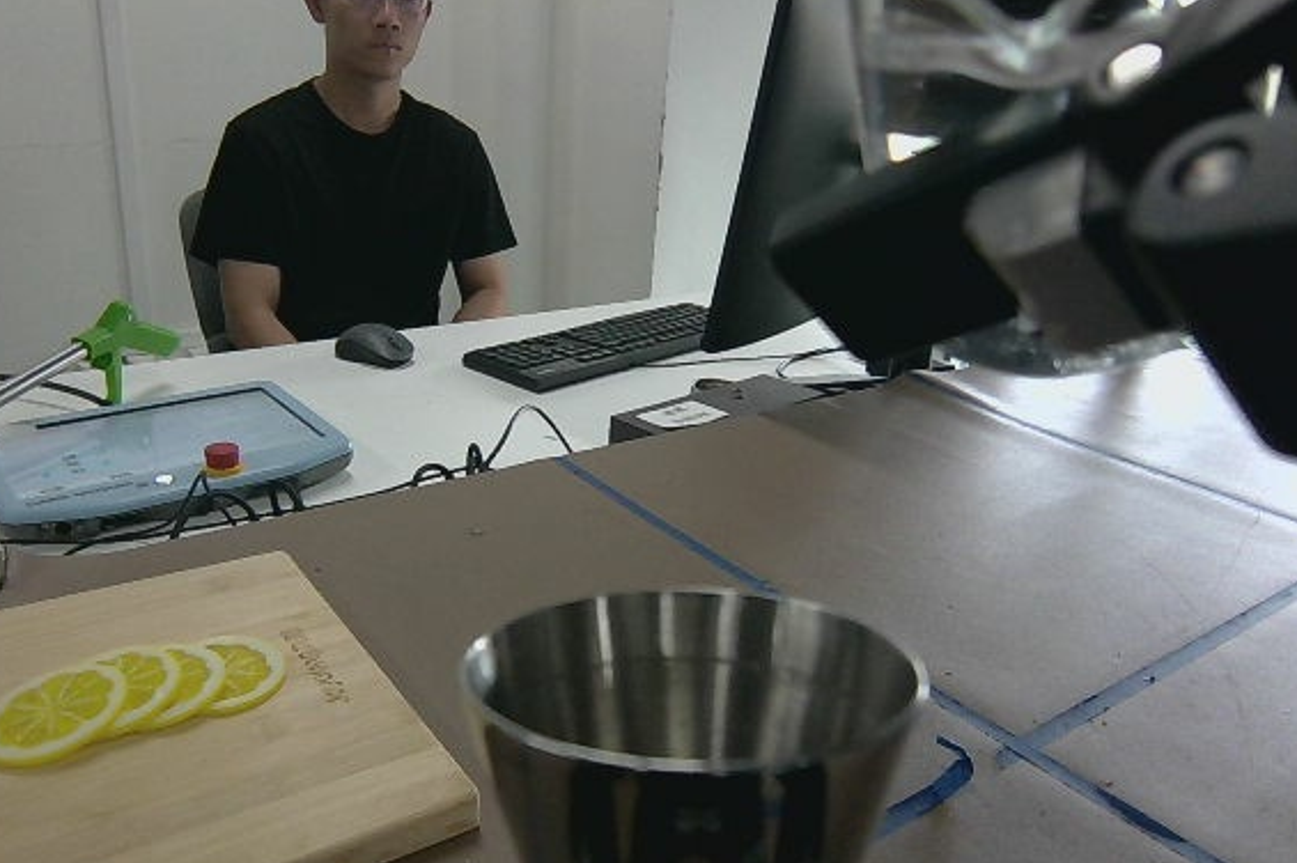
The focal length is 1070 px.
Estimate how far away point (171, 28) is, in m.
2.29
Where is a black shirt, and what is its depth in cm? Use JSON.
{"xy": [359, 214], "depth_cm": 170.5}
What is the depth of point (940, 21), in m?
0.18
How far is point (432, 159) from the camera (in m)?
1.76
